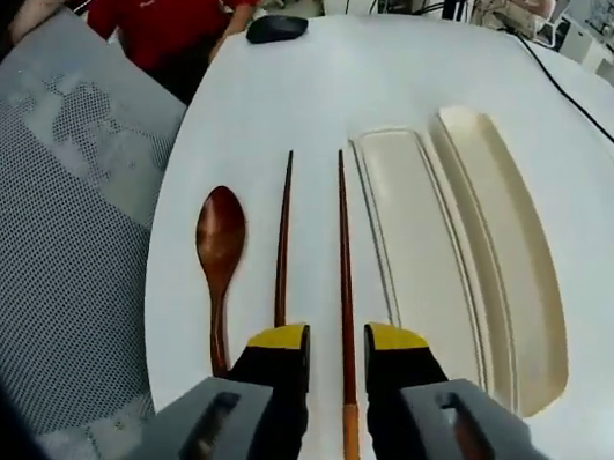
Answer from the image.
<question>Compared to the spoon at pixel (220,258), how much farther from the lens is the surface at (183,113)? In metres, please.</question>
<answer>0.095 metres</answer>
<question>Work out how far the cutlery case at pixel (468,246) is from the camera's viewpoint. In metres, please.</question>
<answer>0.137 metres</answer>
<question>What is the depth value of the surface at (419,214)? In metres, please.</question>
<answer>0.153 metres</answer>
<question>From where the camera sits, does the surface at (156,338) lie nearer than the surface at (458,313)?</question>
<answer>Nope</answer>
